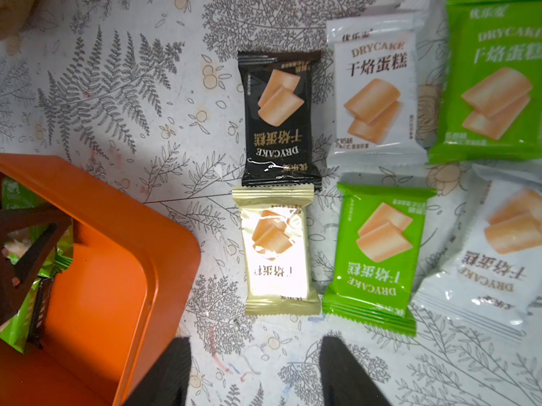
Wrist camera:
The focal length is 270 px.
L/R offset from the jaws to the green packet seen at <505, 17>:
Right: 12cm.
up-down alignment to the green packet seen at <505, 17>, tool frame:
Up: 10cm.
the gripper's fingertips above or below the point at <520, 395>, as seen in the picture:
Above.
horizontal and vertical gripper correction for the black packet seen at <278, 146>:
Right: 1cm and up: 4cm.
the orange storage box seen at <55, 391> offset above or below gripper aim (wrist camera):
Down: 17cm.
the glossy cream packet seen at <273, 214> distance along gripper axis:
9cm.
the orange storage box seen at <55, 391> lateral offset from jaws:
Left: 18cm.
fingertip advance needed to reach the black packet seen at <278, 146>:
10cm.
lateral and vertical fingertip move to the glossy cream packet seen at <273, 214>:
Right: 1cm and up: 0cm.
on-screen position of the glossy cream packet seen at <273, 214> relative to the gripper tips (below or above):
Above.
